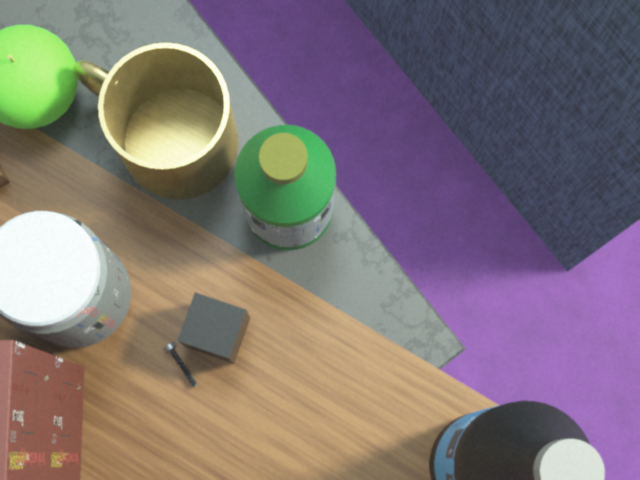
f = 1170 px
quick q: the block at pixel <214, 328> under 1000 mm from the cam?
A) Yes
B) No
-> A)
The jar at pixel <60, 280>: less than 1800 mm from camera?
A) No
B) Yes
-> B)
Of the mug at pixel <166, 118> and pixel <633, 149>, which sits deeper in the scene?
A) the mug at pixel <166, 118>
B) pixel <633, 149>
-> B)
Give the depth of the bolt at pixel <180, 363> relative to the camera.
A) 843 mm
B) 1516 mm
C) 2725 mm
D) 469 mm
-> A)
